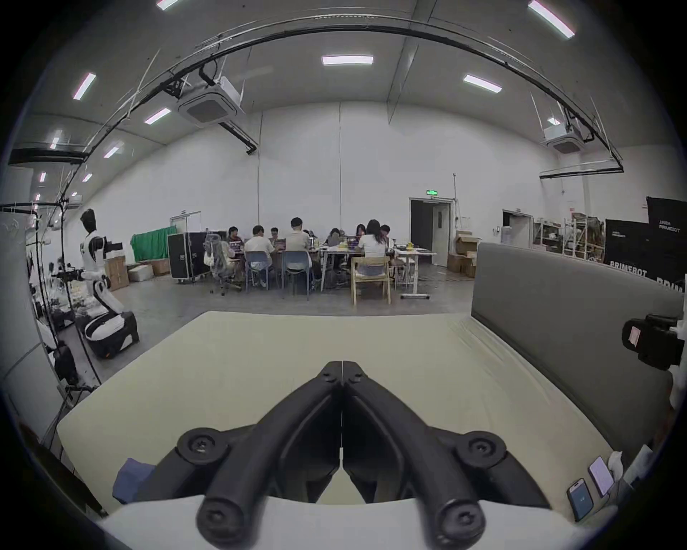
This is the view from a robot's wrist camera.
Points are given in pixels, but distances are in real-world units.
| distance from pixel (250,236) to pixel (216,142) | 3.84 metres. |
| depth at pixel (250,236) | 5.95 metres. |
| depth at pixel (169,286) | 3.96 metres. |
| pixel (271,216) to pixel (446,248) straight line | 5.67 metres. |
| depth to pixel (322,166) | 5.46 metres. |
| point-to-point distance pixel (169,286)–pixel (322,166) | 5.43 metres. |
